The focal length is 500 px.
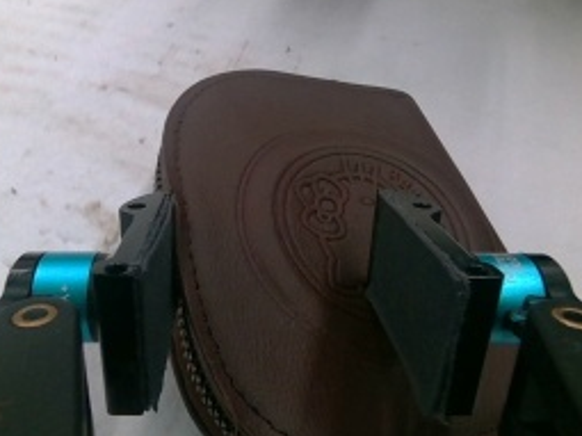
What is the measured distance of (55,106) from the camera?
0.16 m

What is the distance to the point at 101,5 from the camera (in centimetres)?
20.4

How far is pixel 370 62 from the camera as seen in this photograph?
0.686ft

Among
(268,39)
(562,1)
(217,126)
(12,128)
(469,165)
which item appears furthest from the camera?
(562,1)

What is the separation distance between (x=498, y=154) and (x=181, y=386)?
0.463ft

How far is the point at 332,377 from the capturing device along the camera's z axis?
9.6 cm

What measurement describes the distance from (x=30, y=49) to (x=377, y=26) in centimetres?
14.8

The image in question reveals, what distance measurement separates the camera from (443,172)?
151mm

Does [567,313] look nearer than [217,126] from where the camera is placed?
Yes

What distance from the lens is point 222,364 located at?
0.09m

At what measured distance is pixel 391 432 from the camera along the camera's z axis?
93 millimetres

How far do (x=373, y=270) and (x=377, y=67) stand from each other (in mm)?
128

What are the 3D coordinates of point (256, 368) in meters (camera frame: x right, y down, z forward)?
(-0.007, 0.028, 0.093)

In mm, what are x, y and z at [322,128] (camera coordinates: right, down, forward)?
(9, -25, 143)

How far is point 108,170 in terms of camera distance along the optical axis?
15.1cm

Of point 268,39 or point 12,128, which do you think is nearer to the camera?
point 12,128

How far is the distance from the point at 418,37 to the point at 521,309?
0.18 meters

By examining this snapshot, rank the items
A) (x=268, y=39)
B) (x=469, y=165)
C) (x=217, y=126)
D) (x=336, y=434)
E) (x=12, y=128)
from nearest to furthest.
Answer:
(x=336, y=434) → (x=217, y=126) → (x=12, y=128) → (x=469, y=165) → (x=268, y=39)

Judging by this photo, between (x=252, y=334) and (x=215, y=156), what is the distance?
0.154 feet

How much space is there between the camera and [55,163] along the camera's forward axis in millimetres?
149

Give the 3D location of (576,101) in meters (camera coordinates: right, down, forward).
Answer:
(0.116, -0.048, 0.219)

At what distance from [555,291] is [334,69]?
142 mm

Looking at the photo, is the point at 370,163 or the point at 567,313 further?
the point at 370,163
